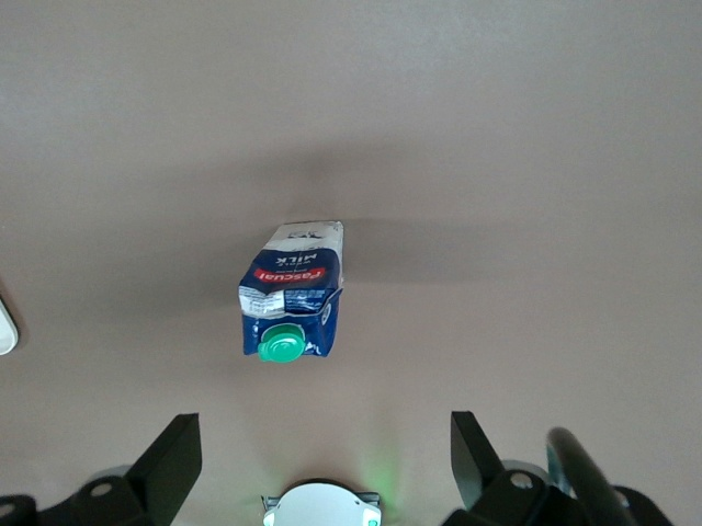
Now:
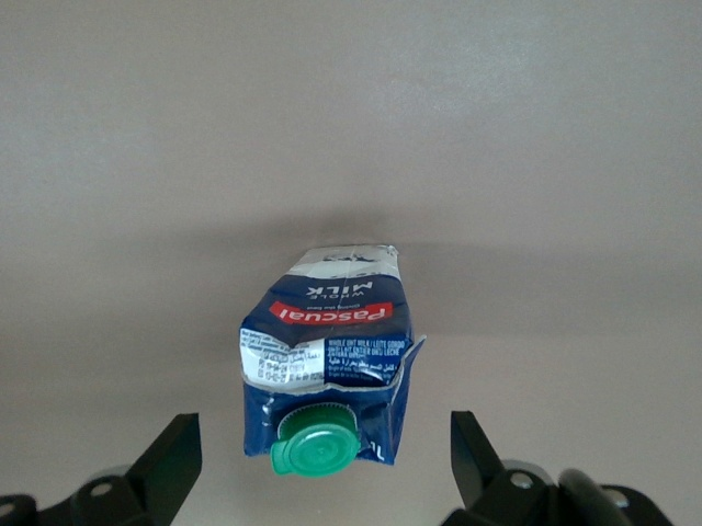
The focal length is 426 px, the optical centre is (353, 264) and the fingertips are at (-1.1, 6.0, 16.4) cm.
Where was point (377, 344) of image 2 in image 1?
[311, 292]
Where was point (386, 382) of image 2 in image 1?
[316, 311]
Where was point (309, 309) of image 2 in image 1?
[277, 272]
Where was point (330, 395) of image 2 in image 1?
[288, 319]
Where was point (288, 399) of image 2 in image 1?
[266, 322]
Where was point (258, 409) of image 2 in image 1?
[250, 327]
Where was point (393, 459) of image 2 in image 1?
[327, 354]
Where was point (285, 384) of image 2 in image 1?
[264, 313]
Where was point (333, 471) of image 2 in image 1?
[292, 359]
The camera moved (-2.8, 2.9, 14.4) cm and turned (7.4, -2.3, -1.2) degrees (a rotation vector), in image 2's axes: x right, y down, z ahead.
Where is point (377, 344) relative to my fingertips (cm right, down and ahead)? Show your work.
Match in image 1: (311, 292)
Lens distortion: small
Corrected for the turn = (311, 292) rotated by (-7.4, 2.3, 1.2) degrees = (327, 347)
Disparity in x = 327 − 377 = -50 px
Pixels from centre = 327 − 353 = -26 px
Depth = (focal length × move right − pixels from centre × move ahead) ÷ disparity = (426 × (-2.8) − (-26) × 14.4) ÷ (-50) = (-1192.8 − (-374.4)) ÷ (-50) = -818.4 ÷ (-50) = 16.4 cm
Right of the camera = (x − centre x) × depth ÷ focal length = (377 − 353) × 16.4 ÷ 426 = 0.9 cm
Down from the camera = (y − centre y) × depth ÷ focal length = (344 − 264) × 16.4 ÷ 426 = 3.1 cm
From the fingertips = (right, down, depth) − fingertips = (0.9, 3.1, 16.4) − (-1.1, 6.0, 16.4) = (2.0, -2.9, 0.0) cm
Is that point where the fingertips would close? no
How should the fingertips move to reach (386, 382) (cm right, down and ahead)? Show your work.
Match in image 1: (316, 311)
Lens distortion: small
Corrected for the turn = (316, 311) rotated by (-7.4, 2.3, 1.2) degrees = (331, 367)
Disparity in x = 331 − 386 = -55 px
Pixels from centre = 331 − 353 = -22 px
Depth = (focal length × move right − pixels from centre × move ahead) ÷ disparity = (426 × (-2.8) − (-22) × 14.4) ÷ (-55) = (-1192.8 − (-316.8)) ÷ (-55) = -876 ÷ (-55) = 15.9 cm
Right of the camera = (x − centre x) × depth ÷ focal length = (386 − 353) × 15.9 ÷ 426 = 1.2 cm
Down from the camera = (y − centre y) × depth ÷ focal length = (382 − 264) × 15.9 ÷ 426 = 4.4 cm
From the fingertips = (right, down, depth) − fingertips = (1.2, 4.4, 15.9) − (-1.1, 6.0, 16.4) = (2.3, -1.6, -0.5) cm
Is that point where the fingertips would close? maybe
